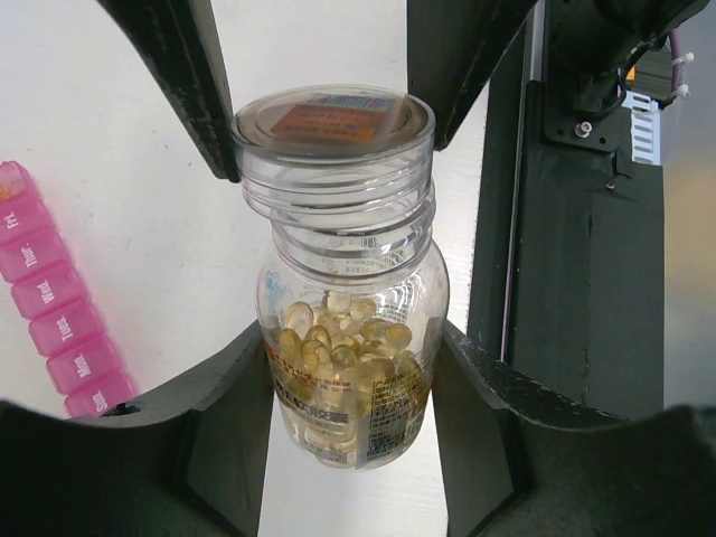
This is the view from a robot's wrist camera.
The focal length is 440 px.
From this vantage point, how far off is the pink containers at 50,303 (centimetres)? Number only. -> 29.1
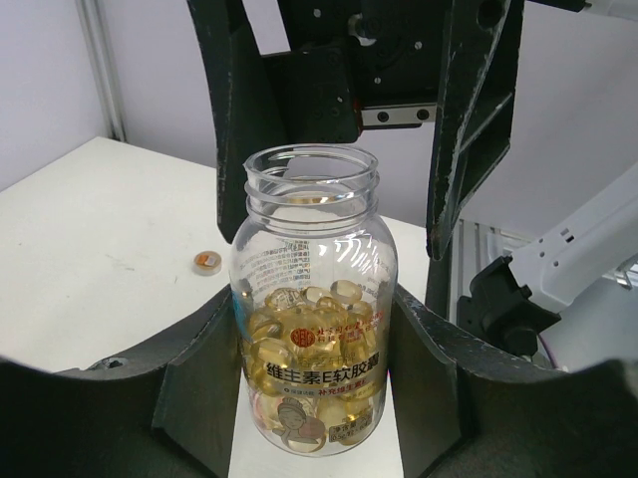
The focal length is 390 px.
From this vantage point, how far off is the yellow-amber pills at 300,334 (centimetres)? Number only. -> 10.8
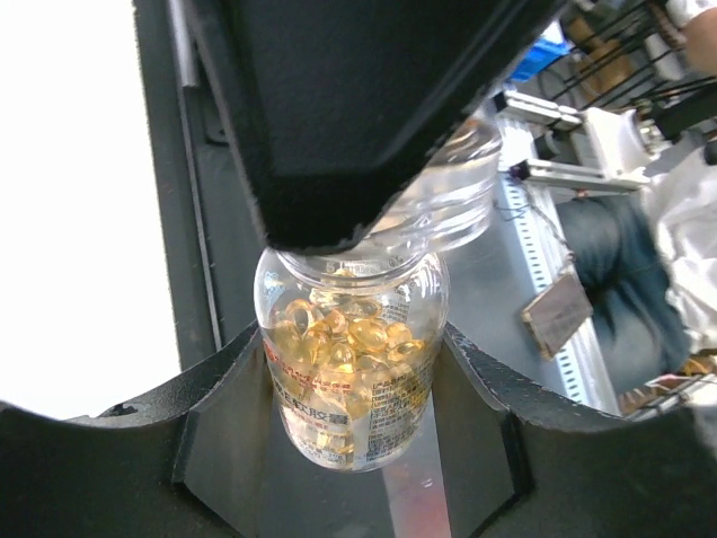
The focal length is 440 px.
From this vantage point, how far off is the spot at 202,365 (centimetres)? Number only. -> 10.0
